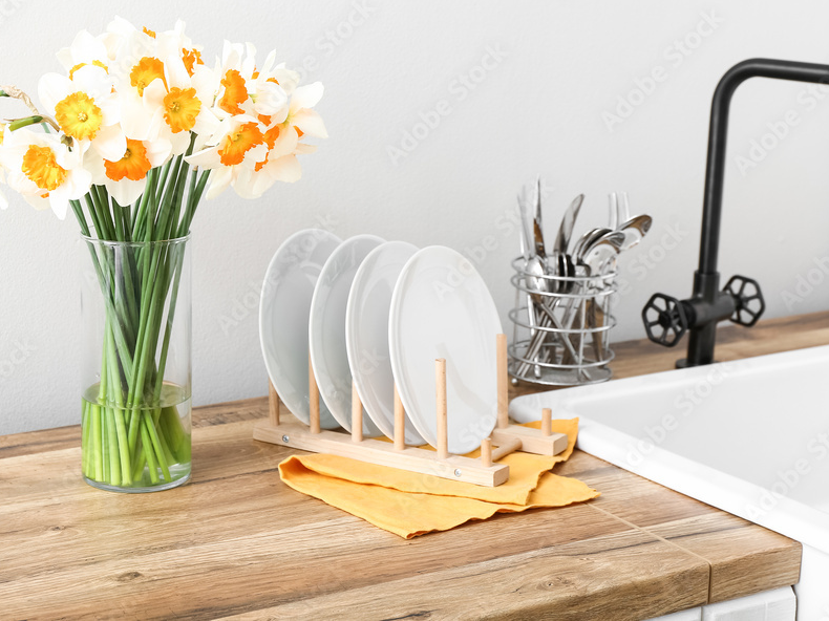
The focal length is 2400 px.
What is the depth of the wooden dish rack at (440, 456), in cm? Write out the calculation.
Opposite edges: (254, 429), (566, 446)
Actual size ≈ 30.7 cm
Apparent size = √((566 - 254)² + (446 - 429)²) = 312 px
Depth = focal length × actual size / apparent size = 2400 × 30.7 / 312 = 236.2 cm
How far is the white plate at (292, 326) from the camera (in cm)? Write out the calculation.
Opposite edges: (320, 229), (289, 411)
Actual size ≈ 18.6 cm
Apparent size = √((320 - 289)² + (411 - 229)²) = 185 px
Depth = focal length × actual size / apparent size = 2400 × 18.6 / 185 = 241.3 cm
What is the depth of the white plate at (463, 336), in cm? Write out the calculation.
Opposite edges: (446, 247), (435, 446)
Actual size ≈ 19.8 cm
Apparent size = √((446 - 435)² + (446 - 247)²) = 199 px
Depth = focal length × actual size / apparent size = 2400 × 19.8 / 199 = 238.8 cm
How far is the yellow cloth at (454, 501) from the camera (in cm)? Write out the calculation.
Opposite edges: (281, 481), (575, 442)
Actual size ≈ 28.2 cm
Apparent size = √((575 - 281)² + (481 - 442)²) = 297 px
Depth = focal length × actual size / apparent size = 2400 × 28.2 / 297 = 227.9 cm
